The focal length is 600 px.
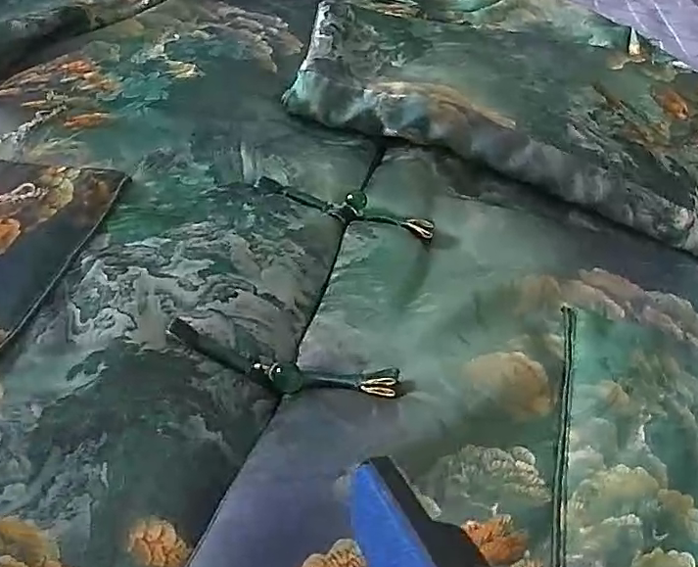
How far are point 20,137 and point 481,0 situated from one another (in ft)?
1.315

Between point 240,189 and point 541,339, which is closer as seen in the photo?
point 541,339

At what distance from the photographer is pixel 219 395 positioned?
18.7 cm

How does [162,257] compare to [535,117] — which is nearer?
[162,257]

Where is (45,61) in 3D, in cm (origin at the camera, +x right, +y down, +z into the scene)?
(-20.0, -15.8, 35.5)

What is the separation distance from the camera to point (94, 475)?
0.524ft

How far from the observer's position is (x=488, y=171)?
31.3 cm

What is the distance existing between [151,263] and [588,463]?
0.576 ft

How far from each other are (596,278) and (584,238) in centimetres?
3.1

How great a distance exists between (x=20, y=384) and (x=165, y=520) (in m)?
0.071

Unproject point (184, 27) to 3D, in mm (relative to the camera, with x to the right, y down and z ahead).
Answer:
(-109, -186, 396)

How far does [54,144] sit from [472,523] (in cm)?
26.0

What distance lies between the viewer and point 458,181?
300 millimetres

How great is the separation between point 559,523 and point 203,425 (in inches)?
4.60

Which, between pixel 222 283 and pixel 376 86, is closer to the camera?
pixel 222 283

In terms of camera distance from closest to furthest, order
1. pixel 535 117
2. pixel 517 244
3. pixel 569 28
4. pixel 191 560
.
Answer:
pixel 191 560
pixel 517 244
pixel 535 117
pixel 569 28

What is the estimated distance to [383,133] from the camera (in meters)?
0.321

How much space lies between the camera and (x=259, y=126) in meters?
0.306

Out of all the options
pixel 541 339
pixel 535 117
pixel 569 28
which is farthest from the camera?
pixel 569 28

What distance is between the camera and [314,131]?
0.313 meters

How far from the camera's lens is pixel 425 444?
6.96 inches

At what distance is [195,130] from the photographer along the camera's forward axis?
0.966 ft

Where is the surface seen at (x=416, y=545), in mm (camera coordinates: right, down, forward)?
(13, 41, 89)
